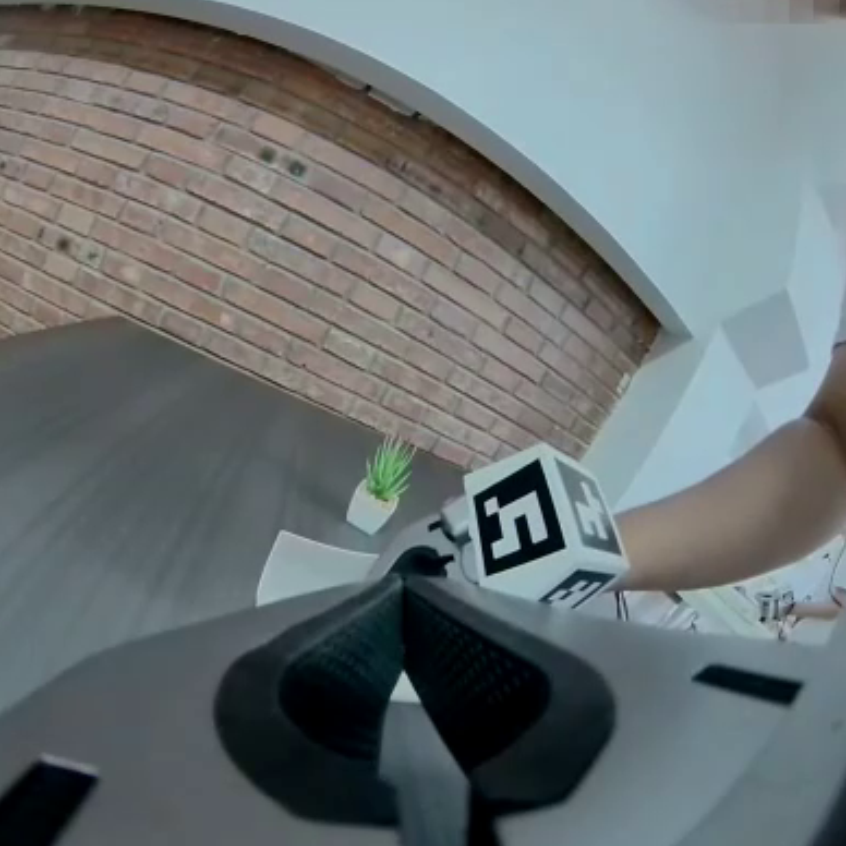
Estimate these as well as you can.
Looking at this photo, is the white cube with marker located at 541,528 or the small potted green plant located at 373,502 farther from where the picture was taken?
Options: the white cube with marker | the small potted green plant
the small potted green plant
